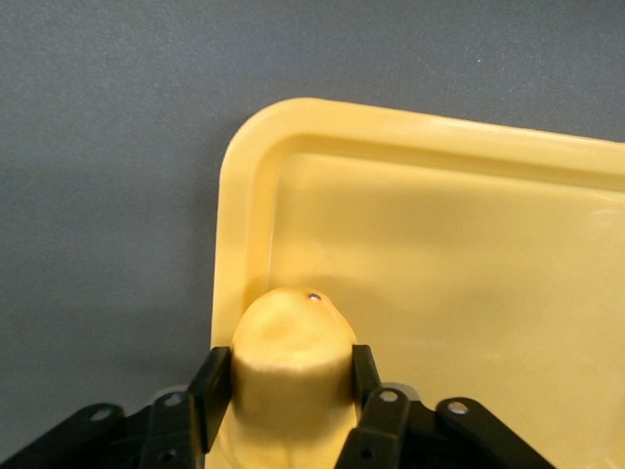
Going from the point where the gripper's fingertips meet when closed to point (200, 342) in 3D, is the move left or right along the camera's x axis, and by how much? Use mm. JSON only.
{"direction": "left", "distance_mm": 55}

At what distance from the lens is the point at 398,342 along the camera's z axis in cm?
22.1

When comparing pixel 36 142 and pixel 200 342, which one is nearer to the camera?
pixel 36 142

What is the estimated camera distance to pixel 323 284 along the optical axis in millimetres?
205

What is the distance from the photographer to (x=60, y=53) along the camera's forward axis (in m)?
0.165

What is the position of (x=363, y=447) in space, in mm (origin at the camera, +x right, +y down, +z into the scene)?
(11, 48, 87)

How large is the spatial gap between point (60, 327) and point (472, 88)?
0.249 metres

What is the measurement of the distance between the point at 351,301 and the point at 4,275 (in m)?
0.180

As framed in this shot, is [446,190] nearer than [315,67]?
No

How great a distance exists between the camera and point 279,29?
0.171 meters

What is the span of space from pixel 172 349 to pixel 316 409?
0.335 feet

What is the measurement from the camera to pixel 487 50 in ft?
0.600

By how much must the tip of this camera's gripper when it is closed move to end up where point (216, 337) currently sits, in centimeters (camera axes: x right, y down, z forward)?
(-3.7, -1.5, 1.6)

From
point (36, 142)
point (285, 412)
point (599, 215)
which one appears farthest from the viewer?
point (599, 215)

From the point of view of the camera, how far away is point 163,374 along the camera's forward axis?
0.217 metres

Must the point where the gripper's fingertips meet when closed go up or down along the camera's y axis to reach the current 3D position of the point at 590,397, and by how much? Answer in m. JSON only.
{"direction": "down", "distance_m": 0.042}

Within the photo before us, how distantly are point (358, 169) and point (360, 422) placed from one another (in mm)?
122

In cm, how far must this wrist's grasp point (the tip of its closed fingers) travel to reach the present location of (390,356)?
8.0

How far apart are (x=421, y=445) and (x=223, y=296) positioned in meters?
0.107

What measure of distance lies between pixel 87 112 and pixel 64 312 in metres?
0.105

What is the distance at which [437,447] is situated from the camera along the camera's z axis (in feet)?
0.337

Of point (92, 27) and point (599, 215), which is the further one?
point (599, 215)

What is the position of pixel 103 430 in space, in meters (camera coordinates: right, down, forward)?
(-0.057, 0.052, 0.101)

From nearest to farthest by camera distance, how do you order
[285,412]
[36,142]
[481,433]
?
[481,433] < [285,412] < [36,142]

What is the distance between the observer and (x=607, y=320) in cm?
23.1

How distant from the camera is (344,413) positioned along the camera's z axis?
158mm

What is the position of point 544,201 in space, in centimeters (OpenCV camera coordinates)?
(12.5, -2.0, 20.5)
